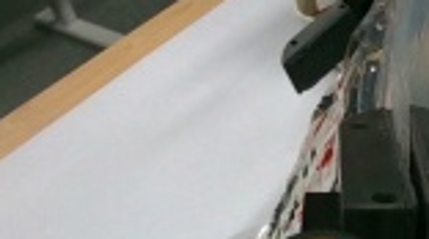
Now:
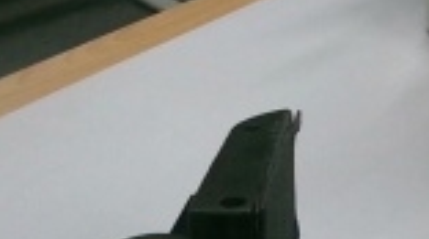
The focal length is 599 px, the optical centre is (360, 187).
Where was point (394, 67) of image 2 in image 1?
[280, 105]
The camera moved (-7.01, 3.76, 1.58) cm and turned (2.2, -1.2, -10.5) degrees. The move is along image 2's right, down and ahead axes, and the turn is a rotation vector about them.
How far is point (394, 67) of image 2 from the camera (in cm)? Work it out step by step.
Match in image 1: (280, 105)
Lens distortion: small
With the camera's turn undone = (280, 105) rotated by (-2.2, 1.2, 10.5) degrees = (307, 116)
Shift in x = 307 - 394 = -87 px
Pixels from centre = 307 - 360 = -53 px
Depth = (focal length × move right - pixels from centre × move ahead) / shift = (599 × (-7.01) - (-53) × 1.58) / (-87) = (-4198.99 - (-83.74)) / (-87) = -4115.25 / (-87) = 47.3 cm
